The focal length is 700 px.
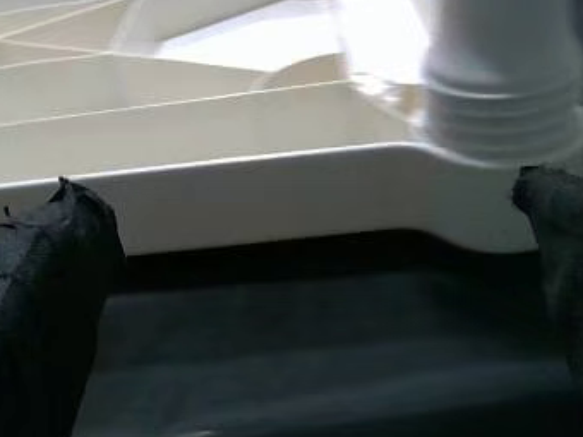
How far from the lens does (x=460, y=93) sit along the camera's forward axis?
0.563ft

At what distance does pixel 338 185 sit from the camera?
0.195m

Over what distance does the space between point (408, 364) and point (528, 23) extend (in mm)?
86

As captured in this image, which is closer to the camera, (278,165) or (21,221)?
(21,221)

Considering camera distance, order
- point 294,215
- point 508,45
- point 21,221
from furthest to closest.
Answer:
1. point 294,215
2. point 508,45
3. point 21,221

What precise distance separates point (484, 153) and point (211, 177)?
73 millimetres

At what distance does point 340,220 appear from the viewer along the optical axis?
7.96 inches

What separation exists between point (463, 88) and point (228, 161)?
6.5 centimetres

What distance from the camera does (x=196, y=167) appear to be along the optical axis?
0.639 ft

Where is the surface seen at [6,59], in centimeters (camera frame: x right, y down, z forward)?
(-13.1, -7.3, 31.1)

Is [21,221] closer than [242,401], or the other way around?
[21,221]

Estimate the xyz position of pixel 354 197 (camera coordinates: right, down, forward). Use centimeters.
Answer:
(1.7, -0.6, 19.7)

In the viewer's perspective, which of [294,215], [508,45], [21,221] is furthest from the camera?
[294,215]

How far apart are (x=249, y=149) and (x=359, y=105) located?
0.114 ft

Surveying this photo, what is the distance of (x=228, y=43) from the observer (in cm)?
35.5

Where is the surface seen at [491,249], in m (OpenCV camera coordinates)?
(0.054, 0.008, 0.192)

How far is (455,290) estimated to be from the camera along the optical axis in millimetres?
192

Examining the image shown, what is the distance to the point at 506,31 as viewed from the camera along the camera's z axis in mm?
161

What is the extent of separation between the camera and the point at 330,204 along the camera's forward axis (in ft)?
0.653

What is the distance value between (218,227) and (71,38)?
0.189 metres

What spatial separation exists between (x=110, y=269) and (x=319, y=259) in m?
0.113

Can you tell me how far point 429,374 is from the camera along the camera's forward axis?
0.172 meters
